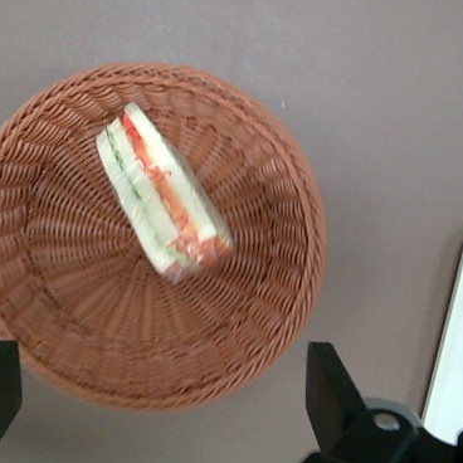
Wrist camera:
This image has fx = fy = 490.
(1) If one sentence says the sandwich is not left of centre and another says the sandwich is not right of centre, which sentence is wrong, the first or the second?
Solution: The first.
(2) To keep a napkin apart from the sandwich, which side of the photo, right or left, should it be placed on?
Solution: Right.
